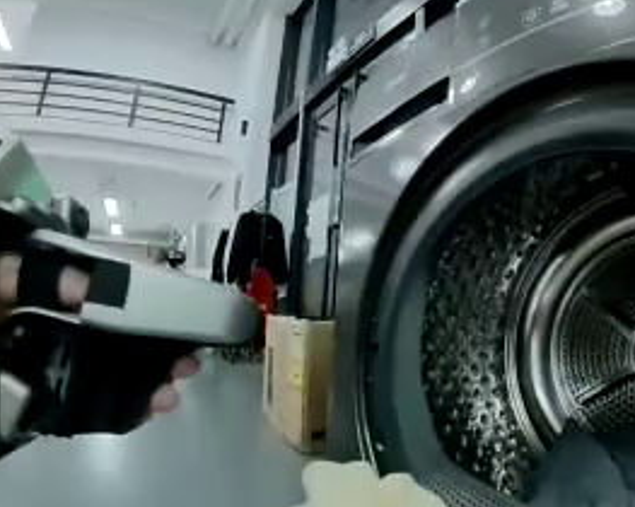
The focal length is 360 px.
Of pixel <469, 348> and pixel <406, 389>, the camera is farther from pixel <469, 348>.
Between pixel <216, 167> and pixel <249, 218>, the object deeper in the scene is pixel <216, 167>.
The distance between the lens and pixel <443, 167> is 355 millimeters.
Pixel <604, 228> appears at a camera distance of 570 millimeters.
The straight-line distance between pixel <624, 129> and pixel <406, 389> is 333 millimeters.
The distance from the camera to pixel <624, 129> is 212 millimeters.
The 3D distance between pixel <469, 348> and pixel <443, 167> comes to 398 millimeters.
